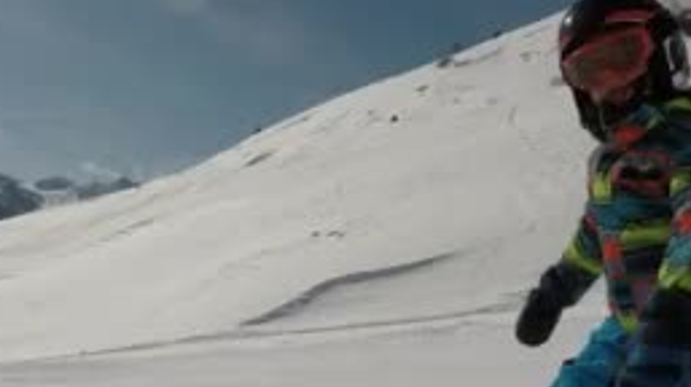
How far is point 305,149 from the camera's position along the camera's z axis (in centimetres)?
4456

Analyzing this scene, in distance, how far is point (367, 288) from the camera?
657 inches

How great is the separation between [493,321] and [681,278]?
8.01m

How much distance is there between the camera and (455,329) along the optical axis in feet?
31.0

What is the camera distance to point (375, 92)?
60195mm

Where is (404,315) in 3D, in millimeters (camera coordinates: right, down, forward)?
(926, 1877, 14166)

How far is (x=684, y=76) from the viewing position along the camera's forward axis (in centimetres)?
266

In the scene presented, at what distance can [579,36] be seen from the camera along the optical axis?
275 cm

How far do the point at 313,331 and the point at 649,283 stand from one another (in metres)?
9.56

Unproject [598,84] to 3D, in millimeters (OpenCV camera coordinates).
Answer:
(759, -326, 2735)

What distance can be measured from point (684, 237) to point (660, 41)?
717 mm

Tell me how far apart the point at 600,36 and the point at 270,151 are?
50.7m

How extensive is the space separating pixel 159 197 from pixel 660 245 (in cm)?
5322

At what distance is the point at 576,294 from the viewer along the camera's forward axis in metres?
3.22

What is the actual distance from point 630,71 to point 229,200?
105ft

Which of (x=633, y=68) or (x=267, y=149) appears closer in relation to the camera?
(x=633, y=68)

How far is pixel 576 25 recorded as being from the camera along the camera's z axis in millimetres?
2774

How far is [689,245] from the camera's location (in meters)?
2.20

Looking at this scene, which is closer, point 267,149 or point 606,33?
point 606,33

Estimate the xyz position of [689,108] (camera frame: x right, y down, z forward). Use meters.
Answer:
(0.95, -0.23, 2.48)
